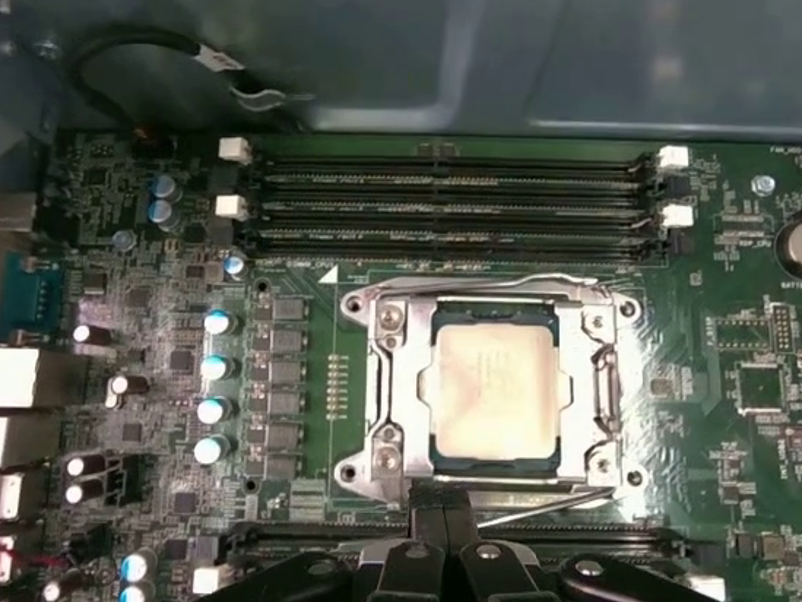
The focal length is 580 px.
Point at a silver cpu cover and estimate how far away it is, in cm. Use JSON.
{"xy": [497, 389], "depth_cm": 18.7}
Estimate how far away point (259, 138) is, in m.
0.209
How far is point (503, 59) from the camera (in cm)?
16.5
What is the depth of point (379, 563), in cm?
11.0
